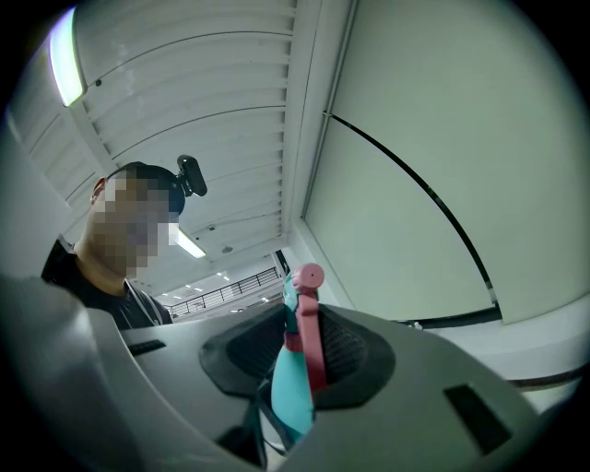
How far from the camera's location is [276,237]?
11.478 ft

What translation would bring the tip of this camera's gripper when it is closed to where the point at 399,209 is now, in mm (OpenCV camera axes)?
(781, -262, 810)

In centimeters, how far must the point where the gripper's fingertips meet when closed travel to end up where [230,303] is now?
681.4

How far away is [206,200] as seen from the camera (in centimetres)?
173.0

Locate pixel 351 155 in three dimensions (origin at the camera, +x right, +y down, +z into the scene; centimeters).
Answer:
(49.4, -76.0, 113.7)

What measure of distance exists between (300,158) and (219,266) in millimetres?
2946

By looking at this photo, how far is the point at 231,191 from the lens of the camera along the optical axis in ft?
6.025

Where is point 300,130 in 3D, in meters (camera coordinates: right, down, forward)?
(0.017, -1.170, 1.305)

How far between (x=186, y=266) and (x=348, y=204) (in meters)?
3.472

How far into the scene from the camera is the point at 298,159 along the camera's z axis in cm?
158.2

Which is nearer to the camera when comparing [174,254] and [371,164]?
[371,164]

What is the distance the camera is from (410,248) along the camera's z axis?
92.2 centimetres

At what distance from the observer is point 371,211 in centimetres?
118.0

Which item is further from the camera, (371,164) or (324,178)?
(324,178)

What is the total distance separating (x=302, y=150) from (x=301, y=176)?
1.304ft

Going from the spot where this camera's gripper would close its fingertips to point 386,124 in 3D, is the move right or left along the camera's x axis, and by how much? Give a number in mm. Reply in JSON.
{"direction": "right", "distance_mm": 633}

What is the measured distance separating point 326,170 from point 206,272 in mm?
3325

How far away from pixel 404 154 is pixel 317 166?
3.705 feet

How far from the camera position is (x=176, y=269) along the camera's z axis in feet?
8.141

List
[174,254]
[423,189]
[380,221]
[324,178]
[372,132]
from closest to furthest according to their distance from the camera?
[423,189] < [372,132] < [380,221] < [324,178] < [174,254]

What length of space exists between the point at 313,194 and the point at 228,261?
2.532 m

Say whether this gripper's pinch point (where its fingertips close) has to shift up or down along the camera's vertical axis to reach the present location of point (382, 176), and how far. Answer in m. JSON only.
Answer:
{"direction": "up", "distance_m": 0.532}

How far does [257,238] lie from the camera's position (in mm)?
3164

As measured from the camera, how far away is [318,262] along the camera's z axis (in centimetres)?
232.0

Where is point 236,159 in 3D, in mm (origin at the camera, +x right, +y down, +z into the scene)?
(-764, -950, 1499)

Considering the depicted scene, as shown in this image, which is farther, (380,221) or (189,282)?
(189,282)

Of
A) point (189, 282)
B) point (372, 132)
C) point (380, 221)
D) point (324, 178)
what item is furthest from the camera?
point (189, 282)
